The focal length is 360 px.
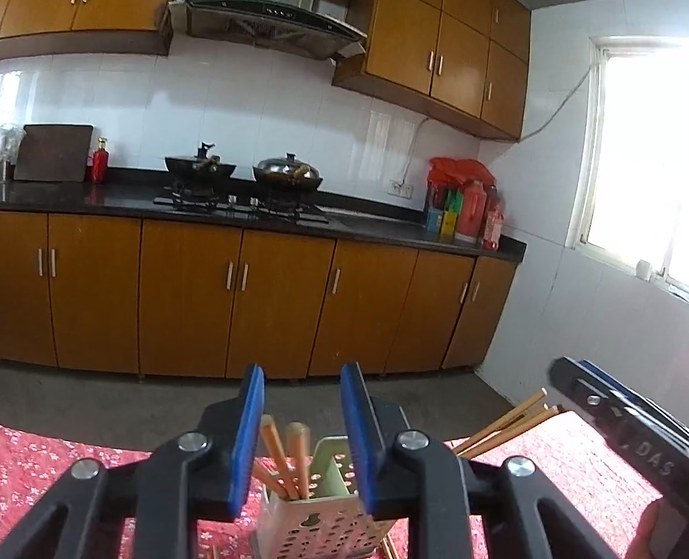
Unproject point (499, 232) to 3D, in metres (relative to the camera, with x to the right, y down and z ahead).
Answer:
(0.867, -0.261, 1.862)

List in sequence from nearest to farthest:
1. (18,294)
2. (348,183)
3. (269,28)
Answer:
(18,294) < (269,28) < (348,183)

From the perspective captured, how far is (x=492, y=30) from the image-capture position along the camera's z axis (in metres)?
1.597

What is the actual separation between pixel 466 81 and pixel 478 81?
9.8 cm

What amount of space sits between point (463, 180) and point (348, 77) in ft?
2.831

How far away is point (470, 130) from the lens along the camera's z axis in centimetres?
204.3

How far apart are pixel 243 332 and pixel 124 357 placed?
512mm

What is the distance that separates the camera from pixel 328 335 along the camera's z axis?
5.139 ft

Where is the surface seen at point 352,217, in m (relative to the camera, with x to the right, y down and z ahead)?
(0.041, -0.313, 1.812)

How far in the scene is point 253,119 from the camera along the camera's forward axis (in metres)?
1.639

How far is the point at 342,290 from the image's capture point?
151.2 cm

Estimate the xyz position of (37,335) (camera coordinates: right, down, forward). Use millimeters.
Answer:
(-1212, 220, 1032)

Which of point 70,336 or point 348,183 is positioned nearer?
point 70,336

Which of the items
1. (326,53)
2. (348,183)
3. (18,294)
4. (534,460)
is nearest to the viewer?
(534,460)

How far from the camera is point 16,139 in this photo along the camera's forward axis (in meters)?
1.076

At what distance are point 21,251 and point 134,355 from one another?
0.626 metres

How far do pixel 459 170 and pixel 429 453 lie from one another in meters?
2.158

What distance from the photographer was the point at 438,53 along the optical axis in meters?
1.522

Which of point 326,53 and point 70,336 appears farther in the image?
point 326,53

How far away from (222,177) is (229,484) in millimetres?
1456

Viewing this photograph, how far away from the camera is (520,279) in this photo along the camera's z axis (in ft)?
6.255

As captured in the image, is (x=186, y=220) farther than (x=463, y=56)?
No

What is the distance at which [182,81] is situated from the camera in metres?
1.430
